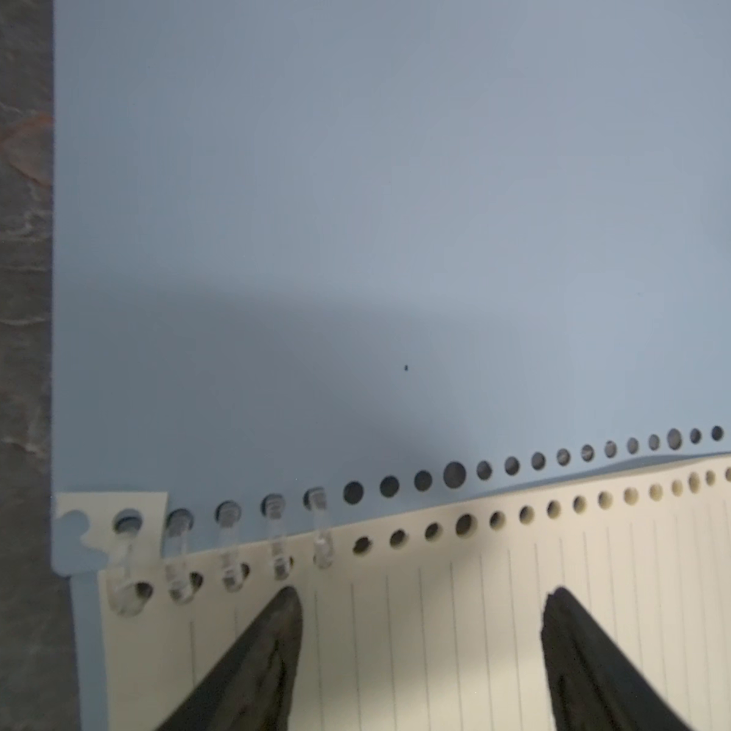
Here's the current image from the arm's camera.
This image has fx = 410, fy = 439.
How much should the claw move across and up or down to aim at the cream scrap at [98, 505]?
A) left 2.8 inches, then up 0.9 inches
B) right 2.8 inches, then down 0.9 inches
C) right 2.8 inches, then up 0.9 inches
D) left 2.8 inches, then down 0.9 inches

A

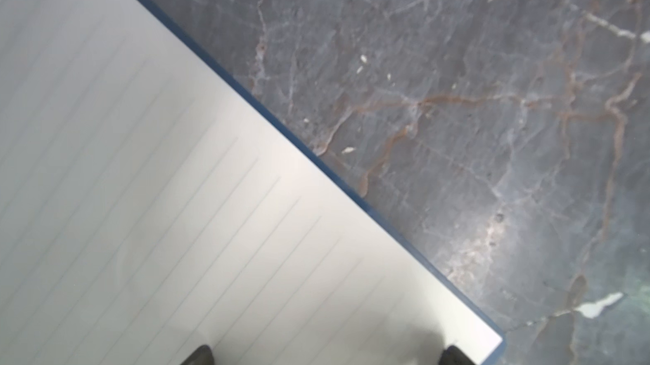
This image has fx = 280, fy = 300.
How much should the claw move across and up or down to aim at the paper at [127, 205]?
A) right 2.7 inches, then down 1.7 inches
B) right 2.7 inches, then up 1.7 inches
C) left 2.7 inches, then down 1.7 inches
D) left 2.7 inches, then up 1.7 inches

D

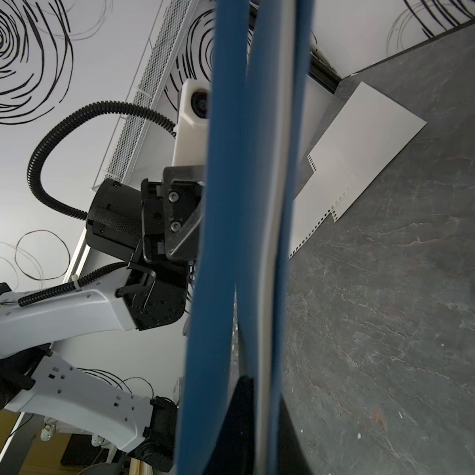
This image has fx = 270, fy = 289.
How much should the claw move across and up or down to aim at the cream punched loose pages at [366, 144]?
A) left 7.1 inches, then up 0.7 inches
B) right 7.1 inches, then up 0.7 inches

B

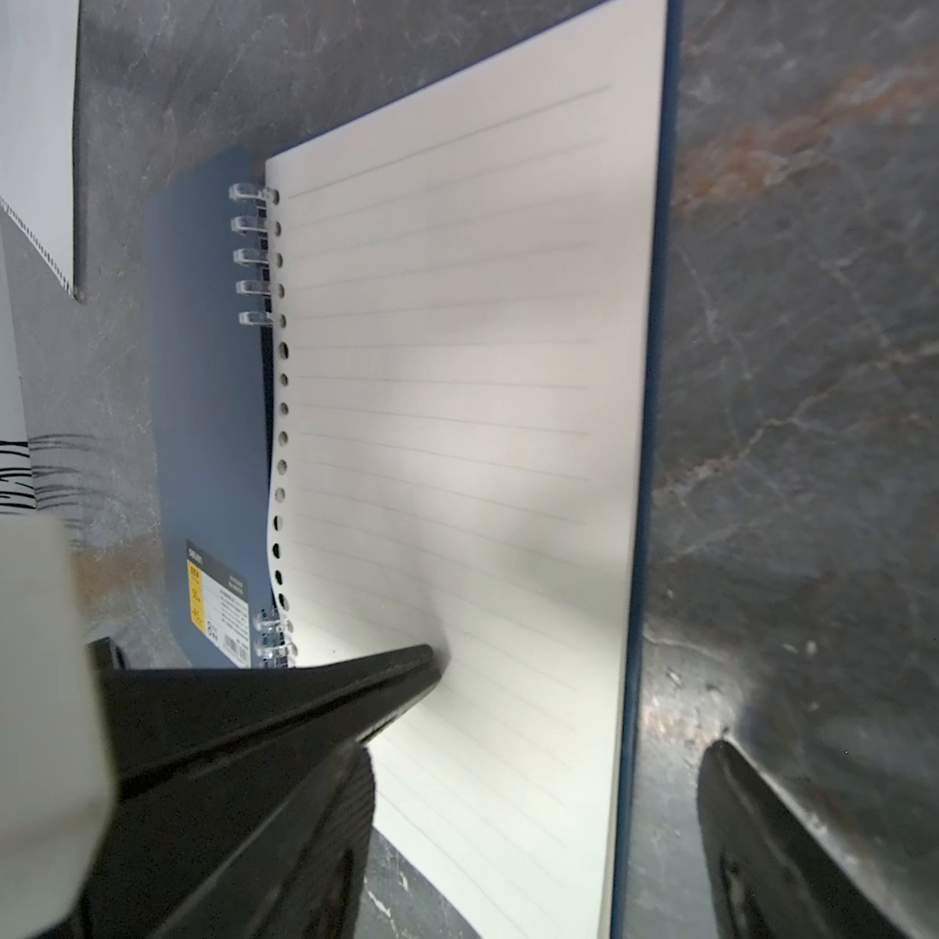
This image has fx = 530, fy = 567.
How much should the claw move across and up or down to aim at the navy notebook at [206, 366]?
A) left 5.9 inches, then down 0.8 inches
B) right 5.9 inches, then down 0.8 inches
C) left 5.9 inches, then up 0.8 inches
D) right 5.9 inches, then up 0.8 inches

C

